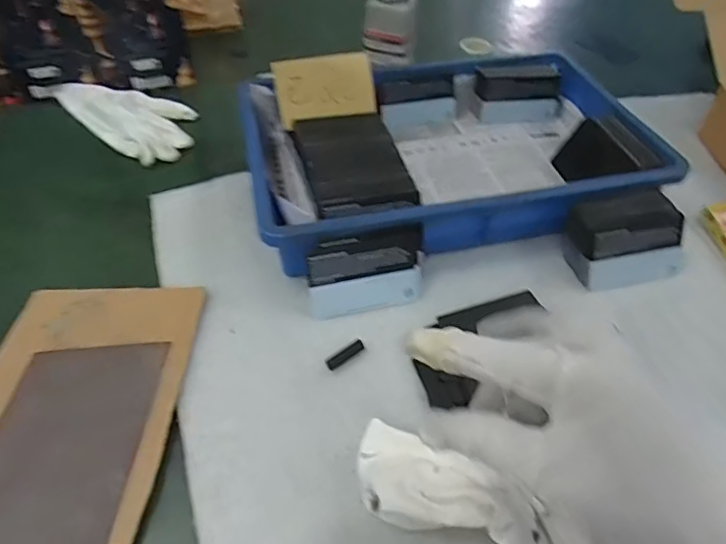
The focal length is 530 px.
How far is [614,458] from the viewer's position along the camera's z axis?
191 mm

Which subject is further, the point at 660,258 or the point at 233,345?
the point at 660,258

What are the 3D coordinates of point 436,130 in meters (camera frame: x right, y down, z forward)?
(0.082, -0.158, 0.585)

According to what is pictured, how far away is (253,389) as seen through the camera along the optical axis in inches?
14.72

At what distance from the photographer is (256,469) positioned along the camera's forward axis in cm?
33.7

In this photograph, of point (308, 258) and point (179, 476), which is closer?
point (179, 476)

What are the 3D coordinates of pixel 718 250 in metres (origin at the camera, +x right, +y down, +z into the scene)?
(0.316, -0.019, 0.458)

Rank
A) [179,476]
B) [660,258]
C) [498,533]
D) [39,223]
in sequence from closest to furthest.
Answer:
[498,533] < [179,476] < [660,258] < [39,223]

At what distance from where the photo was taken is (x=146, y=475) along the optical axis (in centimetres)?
32.8

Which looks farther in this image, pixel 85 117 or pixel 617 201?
pixel 85 117

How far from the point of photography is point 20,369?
377mm

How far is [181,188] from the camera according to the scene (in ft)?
1.721

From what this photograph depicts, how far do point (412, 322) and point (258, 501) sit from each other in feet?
0.538

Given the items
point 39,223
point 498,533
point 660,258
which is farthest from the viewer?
point 39,223

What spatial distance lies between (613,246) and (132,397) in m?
0.380

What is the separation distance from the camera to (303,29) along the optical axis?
5.384 feet

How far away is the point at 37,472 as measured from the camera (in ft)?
1.046

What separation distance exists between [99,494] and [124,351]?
0.339ft

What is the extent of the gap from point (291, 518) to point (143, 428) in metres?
0.114

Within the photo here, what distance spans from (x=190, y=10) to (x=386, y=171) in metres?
0.475

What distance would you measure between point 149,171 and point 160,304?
0.184m

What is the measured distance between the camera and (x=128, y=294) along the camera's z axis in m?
0.424

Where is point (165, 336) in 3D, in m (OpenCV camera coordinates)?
(-0.146, 0.048, 0.397)
